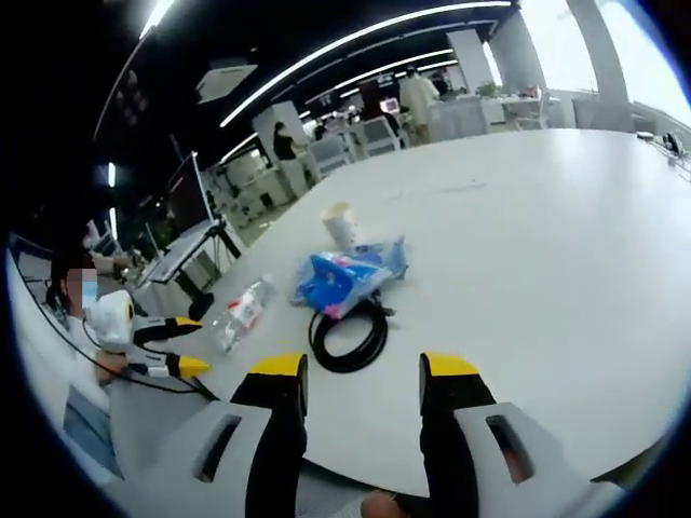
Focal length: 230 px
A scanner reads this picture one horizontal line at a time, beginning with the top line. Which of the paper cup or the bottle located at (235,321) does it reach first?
the paper cup
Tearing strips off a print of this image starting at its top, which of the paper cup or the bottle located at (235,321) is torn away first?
the paper cup
